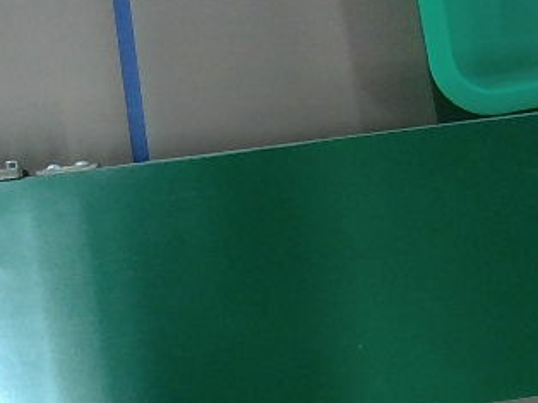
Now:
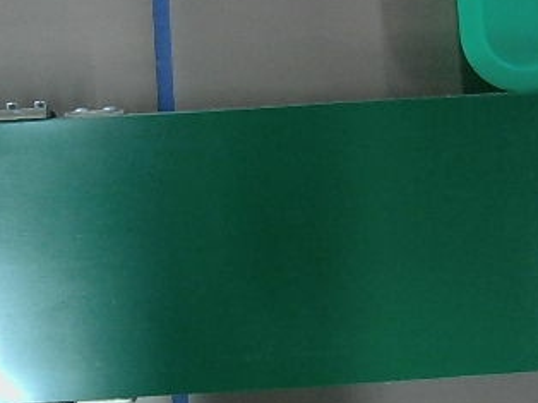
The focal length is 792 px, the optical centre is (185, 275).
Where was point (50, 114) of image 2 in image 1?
[22, 173]
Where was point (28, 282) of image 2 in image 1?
[11, 343]
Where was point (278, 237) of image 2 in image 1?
[260, 280]
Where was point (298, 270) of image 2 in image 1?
[284, 311]
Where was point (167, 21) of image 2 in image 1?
[135, 69]
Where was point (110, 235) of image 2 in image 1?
[91, 290]
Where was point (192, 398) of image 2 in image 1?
out of view
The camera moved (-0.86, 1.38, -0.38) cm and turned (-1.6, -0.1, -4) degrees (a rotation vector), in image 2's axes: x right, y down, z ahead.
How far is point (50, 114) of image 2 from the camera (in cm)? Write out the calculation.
Match in image 1: (22, 173)
Lens distortion: small
With the camera's turn undone = (22, 173) rotated by (1.6, 0.1, 4) degrees = (31, 139)
Disparity in y = 139 - 114 = 25 px
Pixels from centre = 139 - 275 = -136 px
Depth = (focal length * move down - pixels from centre * move ahead) / disparity = (792 * 1.38 - (-136) * (-0.38)) / 25 = (1092.96 - 51.68) / 25 = 1041.28 / 25 = 41.7 cm
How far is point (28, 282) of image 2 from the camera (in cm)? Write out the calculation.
Match in image 1: (11, 343)
Lens distortion: small
With the camera's turn undone = (11, 343) rotated by (1.6, 0.1, 4) degrees = (9, 309)
Disparity in y = 309 - 282 = 27 px
Pixels from centre = 309 - 275 = 34 px
Depth = (focal length * move down - pixels from centre * move ahead) / disparity = (792 * 1.38 - 34 * (-0.38)) / 27 = (1092.96 - (-12.92)) / 27 = 1105.88 / 27 = 41.0 cm
